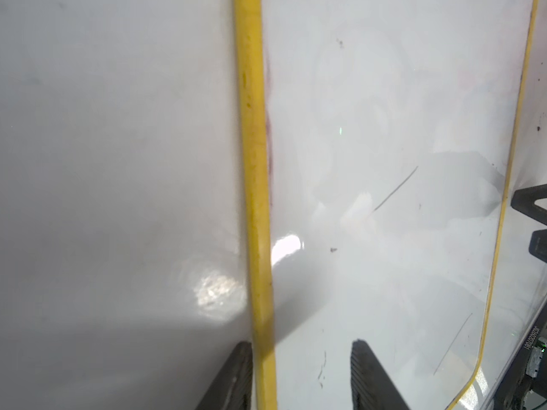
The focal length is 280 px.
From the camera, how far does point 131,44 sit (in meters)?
0.06

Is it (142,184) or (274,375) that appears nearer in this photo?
(142,184)

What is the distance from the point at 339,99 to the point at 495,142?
0.15 m

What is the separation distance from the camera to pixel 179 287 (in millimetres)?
79

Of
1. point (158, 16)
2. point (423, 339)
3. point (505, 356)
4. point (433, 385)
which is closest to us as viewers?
point (158, 16)

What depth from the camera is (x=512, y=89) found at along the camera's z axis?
17.1 centimetres

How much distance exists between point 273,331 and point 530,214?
229 millimetres

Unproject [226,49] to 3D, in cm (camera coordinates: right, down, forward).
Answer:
(-1.1, -3.6, 7.2)

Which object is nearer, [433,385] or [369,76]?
[369,76]

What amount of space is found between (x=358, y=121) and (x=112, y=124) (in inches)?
2.92

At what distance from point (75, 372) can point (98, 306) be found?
0.01 metres

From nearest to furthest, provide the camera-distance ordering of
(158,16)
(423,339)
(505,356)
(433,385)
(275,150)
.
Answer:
1. (158,16)
2. (275,150)
3. (423,339)
4. (433,385)
5. (505,356)

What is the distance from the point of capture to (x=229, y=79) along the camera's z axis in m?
0.07

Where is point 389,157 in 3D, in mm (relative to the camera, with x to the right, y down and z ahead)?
(48, -19, 113)

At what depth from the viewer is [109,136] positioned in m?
0.06

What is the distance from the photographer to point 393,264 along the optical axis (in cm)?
13.5

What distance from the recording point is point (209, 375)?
0.295 ft

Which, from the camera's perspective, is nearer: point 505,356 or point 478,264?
point 478,264

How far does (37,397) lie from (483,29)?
213mm

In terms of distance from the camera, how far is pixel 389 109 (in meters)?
0.11

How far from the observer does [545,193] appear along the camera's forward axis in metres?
0.19

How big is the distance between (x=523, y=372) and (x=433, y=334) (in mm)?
280

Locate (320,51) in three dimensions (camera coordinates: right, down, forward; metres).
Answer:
(0.015, -0.044, 0.085)
